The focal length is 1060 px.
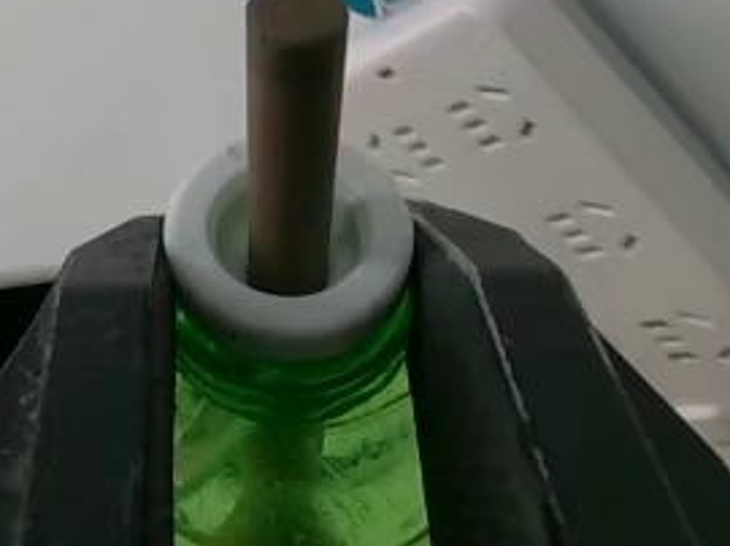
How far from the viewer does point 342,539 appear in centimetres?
10.3

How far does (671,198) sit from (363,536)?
0.695 feet

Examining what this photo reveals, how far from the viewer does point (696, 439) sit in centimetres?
7.4

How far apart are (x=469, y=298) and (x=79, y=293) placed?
0.097ft

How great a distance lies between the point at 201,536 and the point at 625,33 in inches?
8.31

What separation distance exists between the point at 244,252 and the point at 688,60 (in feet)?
0.69

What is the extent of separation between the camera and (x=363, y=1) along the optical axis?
0.31 m

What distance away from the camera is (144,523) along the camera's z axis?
0.06 metres

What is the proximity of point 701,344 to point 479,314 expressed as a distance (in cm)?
25.2

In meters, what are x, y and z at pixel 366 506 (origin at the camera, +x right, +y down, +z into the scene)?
(0.000, 0.021, 0.102)

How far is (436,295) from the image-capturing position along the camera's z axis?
0.09m

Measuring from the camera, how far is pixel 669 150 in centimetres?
28.5

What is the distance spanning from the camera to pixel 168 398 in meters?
0.07

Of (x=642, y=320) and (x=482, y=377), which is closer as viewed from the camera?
(x=482, y=377)

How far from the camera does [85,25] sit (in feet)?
1.36

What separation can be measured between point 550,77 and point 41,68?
264 mm

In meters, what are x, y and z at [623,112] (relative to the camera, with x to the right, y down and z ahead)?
(0.066, -0.042, 0.283)

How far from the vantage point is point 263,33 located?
75 millimetres

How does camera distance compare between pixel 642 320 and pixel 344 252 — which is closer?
pixel 344 252

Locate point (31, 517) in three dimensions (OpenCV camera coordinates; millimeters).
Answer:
(-20, 14, 62)
